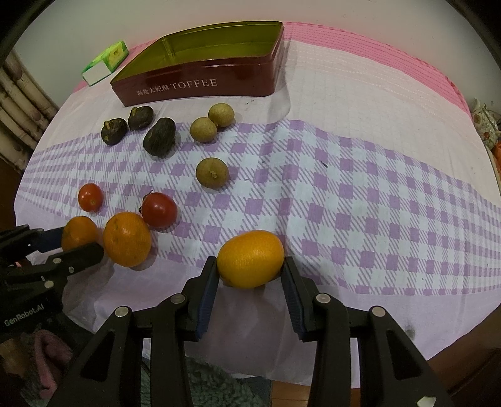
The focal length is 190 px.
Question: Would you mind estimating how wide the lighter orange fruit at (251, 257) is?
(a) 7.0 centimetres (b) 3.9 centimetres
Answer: b

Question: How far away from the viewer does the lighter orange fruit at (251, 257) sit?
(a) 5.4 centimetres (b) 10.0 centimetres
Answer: b

